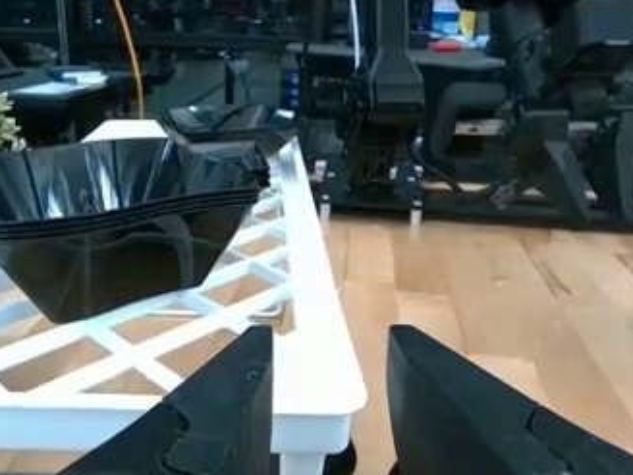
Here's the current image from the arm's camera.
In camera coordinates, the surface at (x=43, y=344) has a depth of 178 millimeters.
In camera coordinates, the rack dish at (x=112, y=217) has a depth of 171 millimeters.
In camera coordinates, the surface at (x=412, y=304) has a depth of 545 millimeters.
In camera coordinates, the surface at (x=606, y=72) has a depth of 442 millimeters.
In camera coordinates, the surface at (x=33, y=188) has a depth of 223 millimeters.
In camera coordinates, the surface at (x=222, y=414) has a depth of 70 millimeters.
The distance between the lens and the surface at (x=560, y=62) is 436 millimeters.
